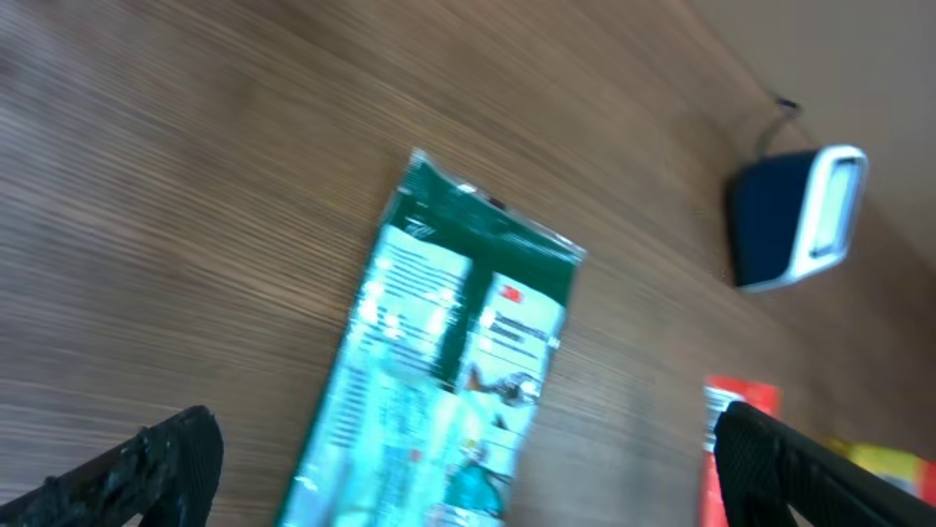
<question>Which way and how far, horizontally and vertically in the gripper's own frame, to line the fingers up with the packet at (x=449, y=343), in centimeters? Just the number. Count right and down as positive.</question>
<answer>-1.0, 8.3</answer>
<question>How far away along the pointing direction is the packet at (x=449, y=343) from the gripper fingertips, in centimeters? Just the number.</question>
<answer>14.8</answer>
